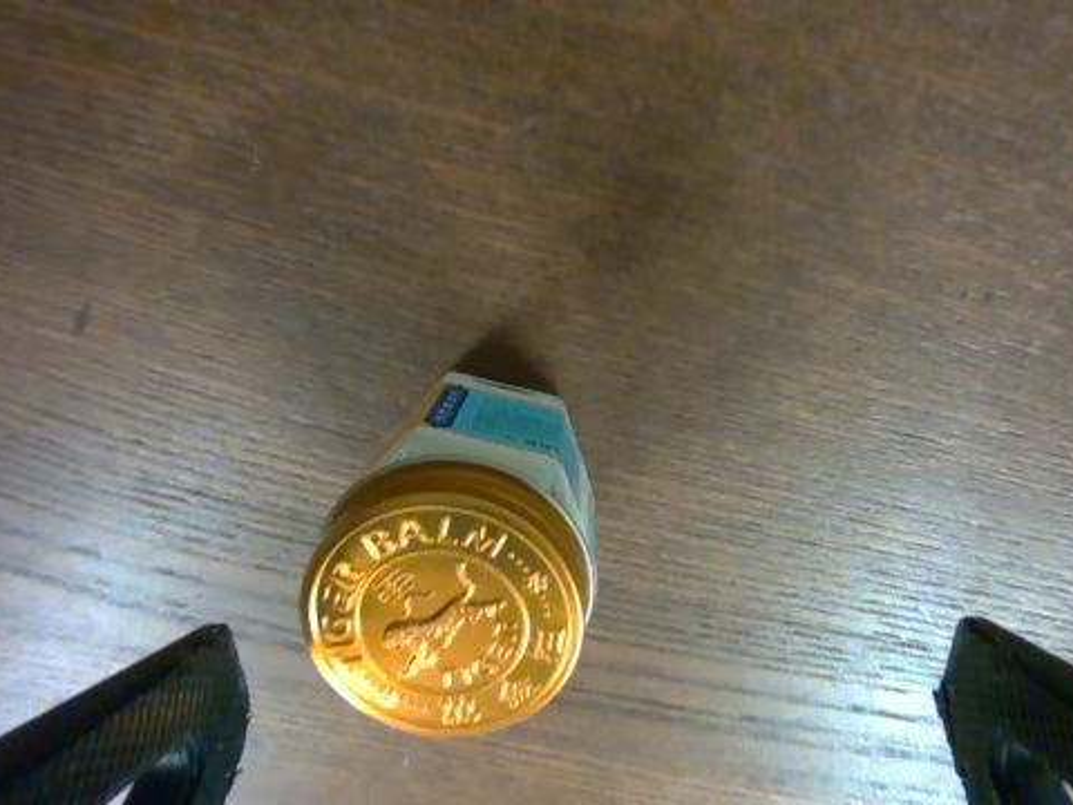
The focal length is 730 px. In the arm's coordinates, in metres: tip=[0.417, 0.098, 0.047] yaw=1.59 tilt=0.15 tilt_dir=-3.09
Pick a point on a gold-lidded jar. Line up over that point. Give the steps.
Gold-lidded jar: pixel (448, 591)
Where the gripper would land: (595, 638)
Error right in the image ≈ -0.020 m
Error up in the image ≈ 0.007 m
Image right, in the arm's axes = (cos(yaw), sin(yaw)) = (cos(1.59), sin(1.59)) = (-0.019, 1.000)
Image up, in the arm's axes = (-sin(yaw), cos(yaw)) = (-1.000, -0.019)
Move = error right × image right + error up × image up = -0.020 × (-0.019, 1.000) + 0.007 × (-1.000, -0.019) = (-0.007, -0.020) m
Target = tip + move = (0.417, 0.098) + (-0.007, -0.020) = (0.410, 0.078) m
Distance to move = √((-0.007)² + (-0.020)²) = 0.021 m
Lined up before moving (within 0.02 m)? 0.021 ≥ 0.02, so no
